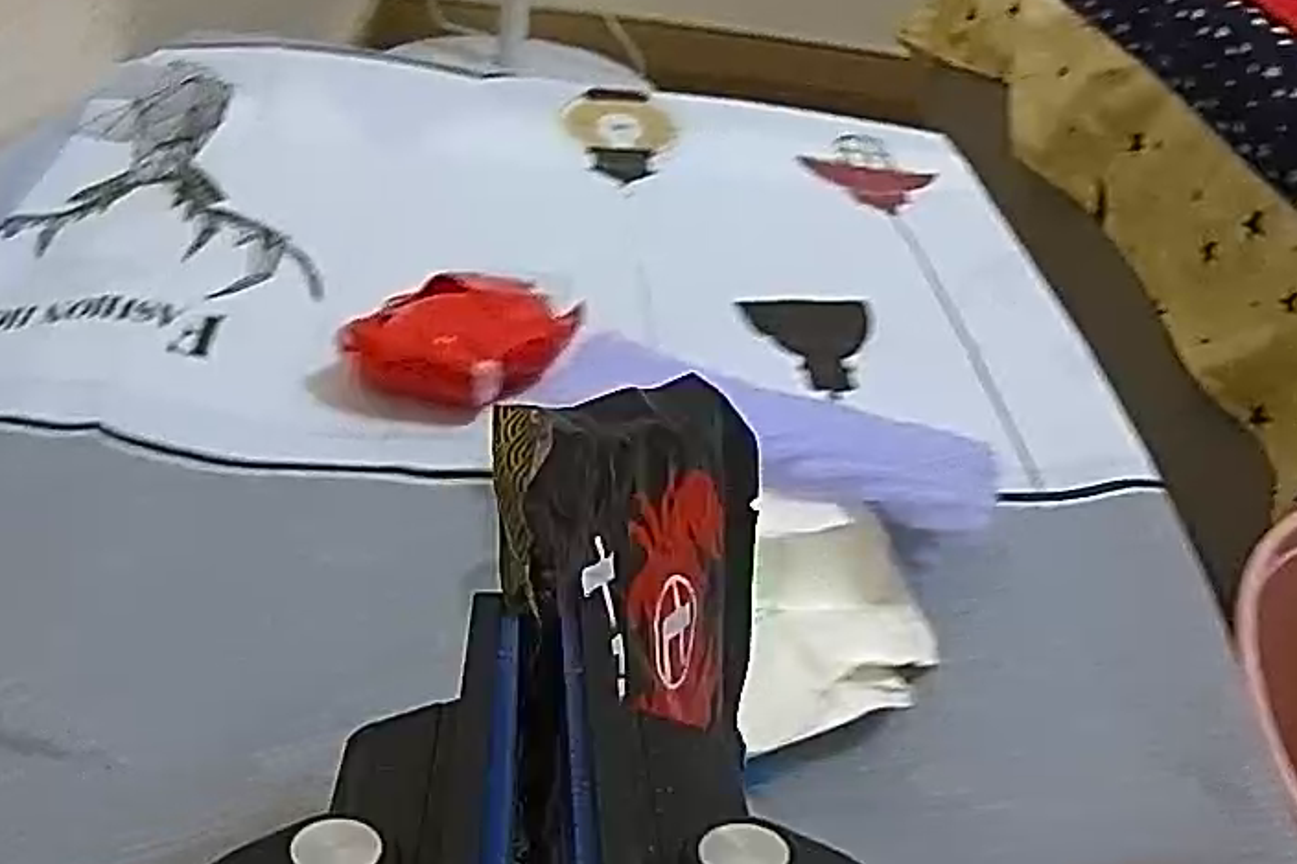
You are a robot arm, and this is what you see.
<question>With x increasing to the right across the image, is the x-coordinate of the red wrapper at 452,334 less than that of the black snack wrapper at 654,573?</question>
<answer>Yes</answer>
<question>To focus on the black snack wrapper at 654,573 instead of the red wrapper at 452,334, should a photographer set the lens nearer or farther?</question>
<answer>Nearer</answer>
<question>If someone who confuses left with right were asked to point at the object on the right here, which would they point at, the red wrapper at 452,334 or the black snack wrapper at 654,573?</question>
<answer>The red wrapper</answer>
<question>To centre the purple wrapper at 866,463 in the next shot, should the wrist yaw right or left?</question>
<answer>Right</answer>
